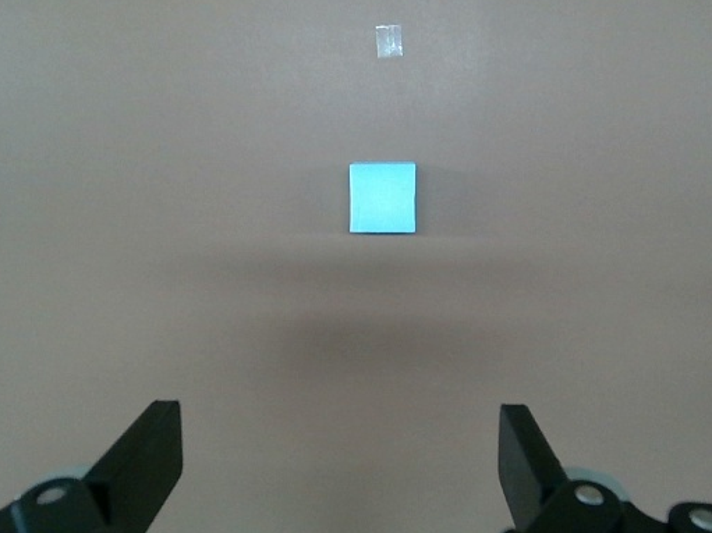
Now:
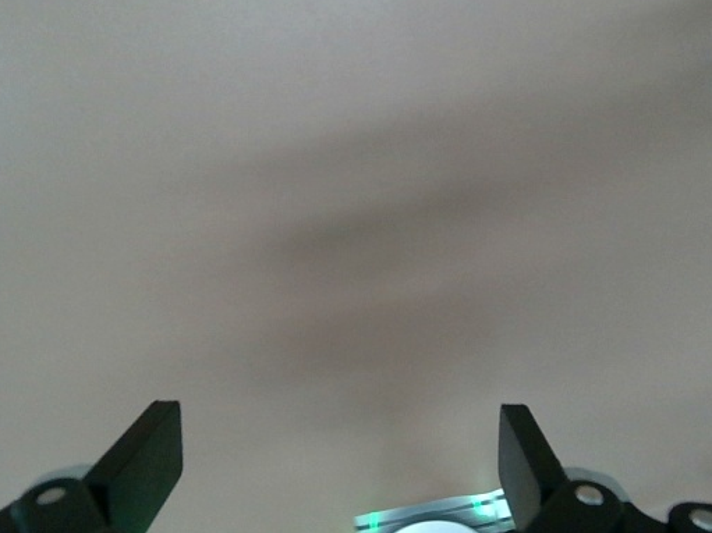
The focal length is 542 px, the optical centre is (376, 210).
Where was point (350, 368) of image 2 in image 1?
[326, 444]
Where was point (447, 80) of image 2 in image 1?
[502, 186]
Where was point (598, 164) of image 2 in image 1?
[622, 305]
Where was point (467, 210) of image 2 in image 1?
[487, 314]
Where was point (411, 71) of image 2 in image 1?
[472, 169]
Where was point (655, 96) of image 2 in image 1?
[687, 255]
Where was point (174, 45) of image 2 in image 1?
[267, 84]
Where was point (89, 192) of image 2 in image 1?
[137, 192]
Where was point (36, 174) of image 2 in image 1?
[95, 161]
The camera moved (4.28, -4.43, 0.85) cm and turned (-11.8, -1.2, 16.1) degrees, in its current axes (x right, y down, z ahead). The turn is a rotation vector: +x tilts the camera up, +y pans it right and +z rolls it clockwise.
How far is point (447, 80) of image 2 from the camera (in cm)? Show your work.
Match in image 1: (502, 186)
Lens distortion: small
Corrected for the turn = (502, 186) rotated by (11.8, 1.2, -16.1) degrees = (491, 35)
Shift in y = 35 - 80 = -45 px
Pixels from centre = 35 - 210 = -175 px
Depth = (focal length · move down - pixels from centre · move ahead) / shift = (542 · (-4.43) - (-175) · 0.85) / (-45) = (-2401.06 - (-148.75)) / (-45) = -2252.31 / (-45) = 50.1 cm
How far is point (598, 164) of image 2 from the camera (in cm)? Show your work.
Match in image 1: (622, 305)
Lens distortion: small
Corrected for the turn = (622, 305) rotated by (11.8, 1.2, -16.1) degrees = (637, 120)
Shift in y = 120 - 164 = -44 px
Pixels from centre = 120 - 210 = -90 px
Depth = (focal length · move down - pixels from centre · move ahead) / shift = (542 · (-4.43) - (-90) · 0.85) / (-44) = (-2401.06 - (-76.5)) / (-44) = -2324.56 / (-44) = 52.8 cm
